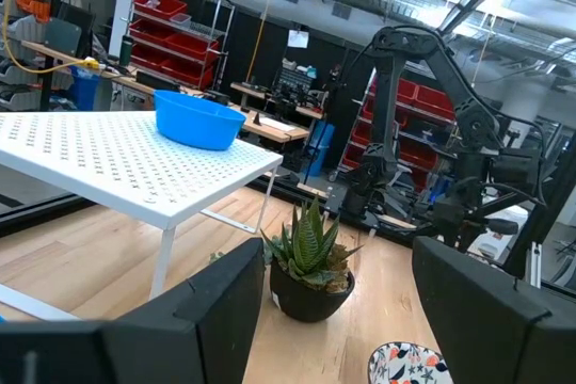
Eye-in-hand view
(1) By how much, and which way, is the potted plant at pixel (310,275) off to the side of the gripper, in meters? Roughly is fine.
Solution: left by 0.01
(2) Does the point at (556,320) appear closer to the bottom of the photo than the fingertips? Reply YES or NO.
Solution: YES
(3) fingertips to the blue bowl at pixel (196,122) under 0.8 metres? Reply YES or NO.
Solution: YES
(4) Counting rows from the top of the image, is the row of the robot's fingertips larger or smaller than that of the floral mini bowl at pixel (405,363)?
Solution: smaller
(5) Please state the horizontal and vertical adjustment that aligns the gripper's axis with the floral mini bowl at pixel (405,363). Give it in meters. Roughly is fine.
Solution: right by 0.08, then down by 0.20
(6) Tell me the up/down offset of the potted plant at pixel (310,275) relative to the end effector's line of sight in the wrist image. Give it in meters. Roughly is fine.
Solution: down by 0.15
